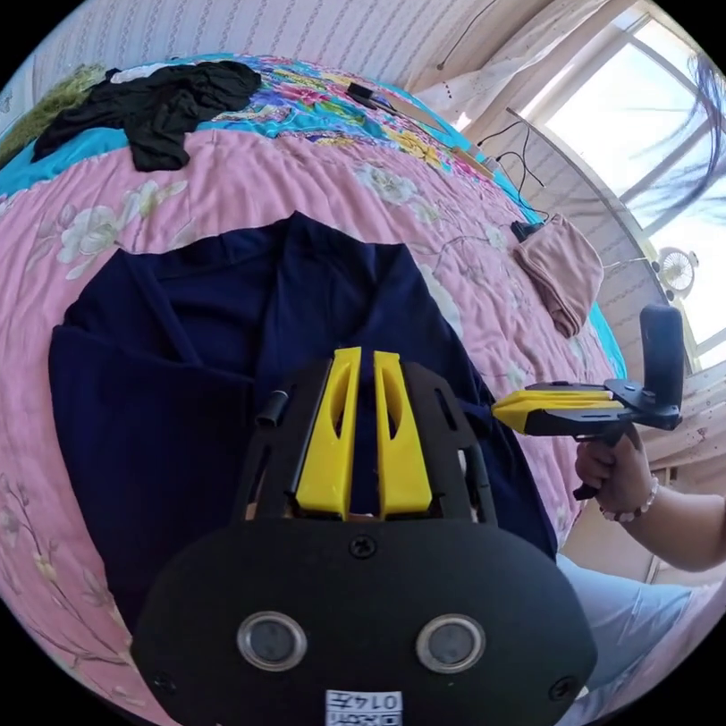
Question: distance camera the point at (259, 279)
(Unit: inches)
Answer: 8 inches

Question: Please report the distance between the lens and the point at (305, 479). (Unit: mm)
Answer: 68 millimeters

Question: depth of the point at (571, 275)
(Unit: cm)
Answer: 47 centimeters

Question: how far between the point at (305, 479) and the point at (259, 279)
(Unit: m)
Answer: 0.20 meters

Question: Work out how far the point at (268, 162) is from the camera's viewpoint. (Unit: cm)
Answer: 27 centimeters

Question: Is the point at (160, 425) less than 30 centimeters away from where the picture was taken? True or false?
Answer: true

